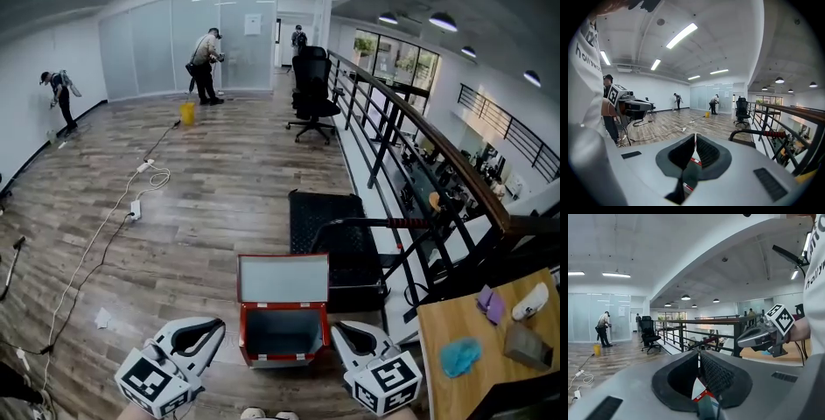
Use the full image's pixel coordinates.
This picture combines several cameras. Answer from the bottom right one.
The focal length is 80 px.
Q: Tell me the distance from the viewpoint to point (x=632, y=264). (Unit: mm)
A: About 2884 mm.
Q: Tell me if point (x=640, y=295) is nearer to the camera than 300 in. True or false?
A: True
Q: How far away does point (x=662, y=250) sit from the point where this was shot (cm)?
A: 246.4 cm or so.
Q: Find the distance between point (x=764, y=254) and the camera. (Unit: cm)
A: It's about 205.5 cm away.
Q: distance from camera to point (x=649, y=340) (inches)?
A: Looks like 90.2 in.
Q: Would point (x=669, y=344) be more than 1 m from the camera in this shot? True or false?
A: True
